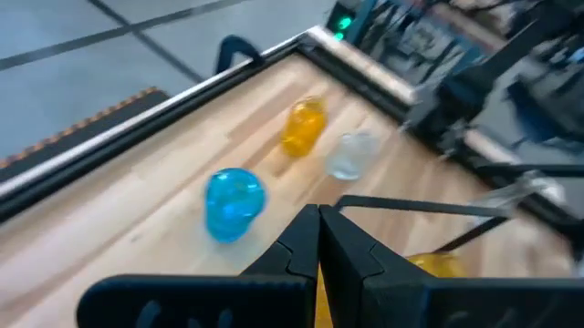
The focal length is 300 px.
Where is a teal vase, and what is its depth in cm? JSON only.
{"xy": [232, 202], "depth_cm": 32.1}
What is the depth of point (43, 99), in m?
1.401
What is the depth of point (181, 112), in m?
0.470
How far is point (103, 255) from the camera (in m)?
0.324
